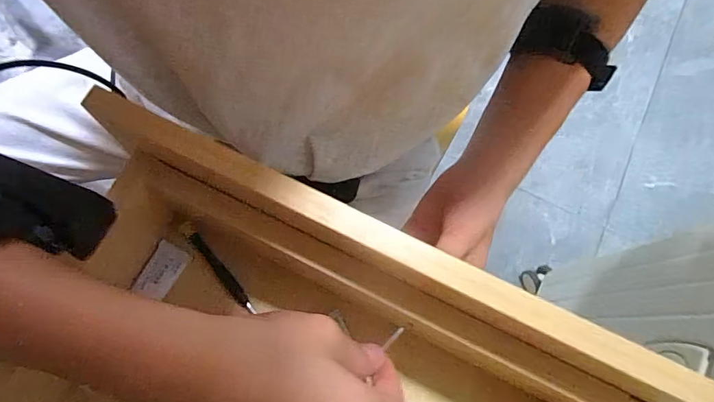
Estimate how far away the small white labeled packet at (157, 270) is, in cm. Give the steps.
Opposite edges: (178, 245), (145, 297)
Actual size ≈ 4.9 cm
Size in pixels = sqrt((178 - 145)^2 + (297 - 245)^2) = 62 px
Focal length ≈ 450 px
Depth = focal length * actual size / size in pixels = 450 * 4.9 / 62 = 35.6 cm
